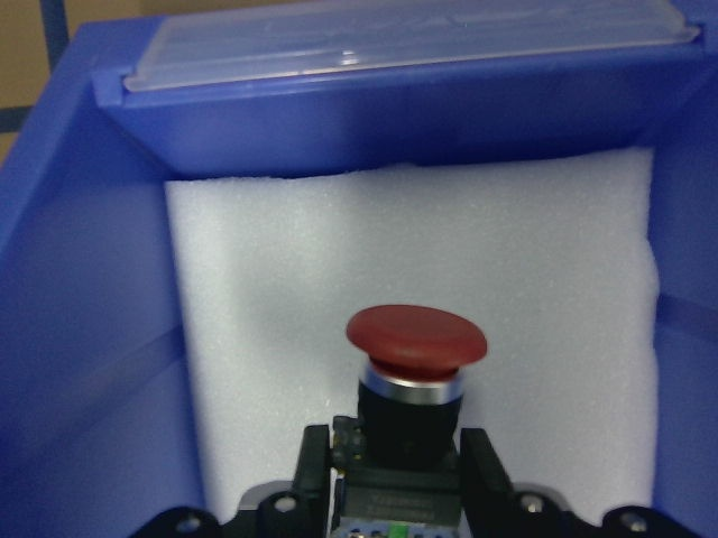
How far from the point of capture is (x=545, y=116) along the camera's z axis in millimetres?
163

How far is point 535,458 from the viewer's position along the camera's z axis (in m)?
0.197

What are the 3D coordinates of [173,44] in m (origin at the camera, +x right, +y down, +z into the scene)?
(-0.055, -0.067, 0.153)

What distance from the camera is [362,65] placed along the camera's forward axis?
0.471 feet

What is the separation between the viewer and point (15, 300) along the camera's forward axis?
112 mm

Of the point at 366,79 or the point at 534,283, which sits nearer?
the point at 366,79

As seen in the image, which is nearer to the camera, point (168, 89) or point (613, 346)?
point (168, 89)

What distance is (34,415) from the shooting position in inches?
4.55

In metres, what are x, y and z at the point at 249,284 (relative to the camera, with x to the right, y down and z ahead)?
(-0.041, 0.005, 0.190)

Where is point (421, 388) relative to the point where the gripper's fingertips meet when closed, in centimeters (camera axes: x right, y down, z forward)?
(0.2, -2.9, -3.3)

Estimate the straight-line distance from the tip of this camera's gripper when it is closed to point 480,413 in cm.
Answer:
4.7

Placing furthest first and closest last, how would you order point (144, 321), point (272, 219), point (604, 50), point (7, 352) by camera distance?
1. point (272, 219)
2. point (144, 321)
3. point (604, 50)
4. point (7, 352)

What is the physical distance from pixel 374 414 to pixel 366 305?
0.202 ft

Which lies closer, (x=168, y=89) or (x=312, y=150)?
(x=168, y=89)

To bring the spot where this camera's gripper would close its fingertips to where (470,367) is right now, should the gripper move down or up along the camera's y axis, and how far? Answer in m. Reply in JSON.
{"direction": "up", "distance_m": 0.022}

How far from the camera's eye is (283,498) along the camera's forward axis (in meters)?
0.113

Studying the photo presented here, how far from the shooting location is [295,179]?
7.27 inches

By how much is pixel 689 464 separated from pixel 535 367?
5.7cm

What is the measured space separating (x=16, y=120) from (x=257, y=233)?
11.8 centimetres

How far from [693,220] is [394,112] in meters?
0.099

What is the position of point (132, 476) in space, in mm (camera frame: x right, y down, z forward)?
(-68, 61, 154)

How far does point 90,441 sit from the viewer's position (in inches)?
5.32

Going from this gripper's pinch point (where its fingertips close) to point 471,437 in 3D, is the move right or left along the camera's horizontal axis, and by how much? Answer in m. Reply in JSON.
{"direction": "right", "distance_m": 0.019}

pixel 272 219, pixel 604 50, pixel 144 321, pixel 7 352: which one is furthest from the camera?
pixel 272 219

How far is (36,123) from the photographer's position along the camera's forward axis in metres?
0.134

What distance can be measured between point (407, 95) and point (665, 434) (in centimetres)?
14.9

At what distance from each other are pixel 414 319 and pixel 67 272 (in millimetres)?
89
